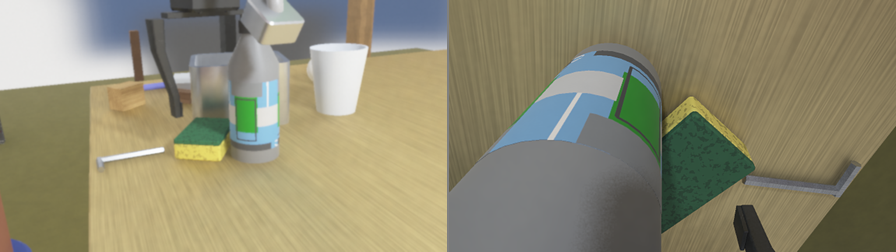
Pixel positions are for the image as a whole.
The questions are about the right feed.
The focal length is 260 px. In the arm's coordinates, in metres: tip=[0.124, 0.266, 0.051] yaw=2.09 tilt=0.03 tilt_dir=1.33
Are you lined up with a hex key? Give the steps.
Hex key: pixel (805, 185)
Spot straight below the gripper: (668, 186)
Offset right in the image ~ 0.104 m
Offset up in the image ~ -0.022 m
Image right, in the arm's axes = (cos(yaw), sin(yaw)) = (cos(2.09), sin(2.09)) = (-0.496, 0.868)
Image up, in the arm's axes = (-sin(yaw), cos(yaw)) = (-0.868, -0.496)
Move = offset right * image right + offset up * image up = 0.104 * (-0.496, 0.868) + (-0.022) * (-0.868, -0.496) = (-0.032, 0.101) m
Target = tip + move = (0.124, 0.266) + (-0.032, 0.101) = (0.092, 0.367) m
Length of the move = sqrt((-0.032)**2 + 0.101**2) = 0.106 m
Lined up (within 0.02 m)? 0.106 >= 0.02, so no
